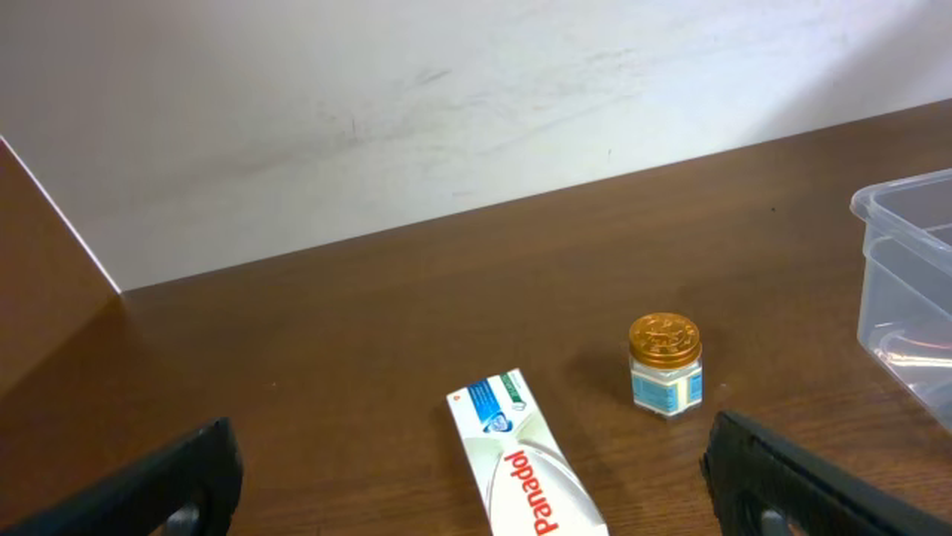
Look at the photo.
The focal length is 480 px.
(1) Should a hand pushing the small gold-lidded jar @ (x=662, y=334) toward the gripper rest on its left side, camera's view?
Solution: no
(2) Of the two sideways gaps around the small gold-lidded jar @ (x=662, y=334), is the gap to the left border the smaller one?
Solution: no
